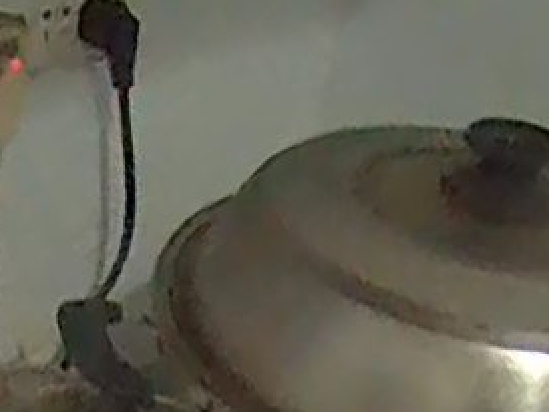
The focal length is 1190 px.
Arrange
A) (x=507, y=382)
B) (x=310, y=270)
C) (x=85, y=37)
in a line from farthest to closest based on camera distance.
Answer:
(x=85, y=37) → (x=310, y=270) → (x=507, y=382)

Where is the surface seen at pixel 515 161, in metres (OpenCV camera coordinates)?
(0.140, -0.026, 0.683)

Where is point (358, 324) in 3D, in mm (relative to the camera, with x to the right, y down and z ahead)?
(42, 59, 595)

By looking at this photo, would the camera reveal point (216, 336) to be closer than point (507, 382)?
No

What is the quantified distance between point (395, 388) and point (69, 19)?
0.385m

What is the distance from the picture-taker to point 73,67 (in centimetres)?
84.3

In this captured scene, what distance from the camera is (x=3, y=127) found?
30.83 inches

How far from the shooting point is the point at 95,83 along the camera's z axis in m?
0.873

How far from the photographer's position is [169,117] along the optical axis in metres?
1.124

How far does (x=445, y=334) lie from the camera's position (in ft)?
1.856

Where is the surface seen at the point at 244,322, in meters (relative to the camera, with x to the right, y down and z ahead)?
(-0.016, 0.062, 0.637)

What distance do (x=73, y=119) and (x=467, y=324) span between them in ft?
1.307

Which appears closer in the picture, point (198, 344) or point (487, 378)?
point (487, 378)

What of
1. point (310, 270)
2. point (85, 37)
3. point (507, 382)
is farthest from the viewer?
point (85, 37)

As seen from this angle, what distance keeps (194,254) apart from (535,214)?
200mm

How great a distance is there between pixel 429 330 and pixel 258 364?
103 mm

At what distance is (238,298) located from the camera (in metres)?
0.647

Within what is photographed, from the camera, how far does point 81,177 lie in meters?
0.895

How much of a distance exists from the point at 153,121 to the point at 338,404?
579 mm

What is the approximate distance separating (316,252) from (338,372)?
2.54 inches

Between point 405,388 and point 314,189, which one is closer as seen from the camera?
point 405,388

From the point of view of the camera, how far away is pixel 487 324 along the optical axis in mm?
570

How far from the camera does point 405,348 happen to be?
1.896 ft
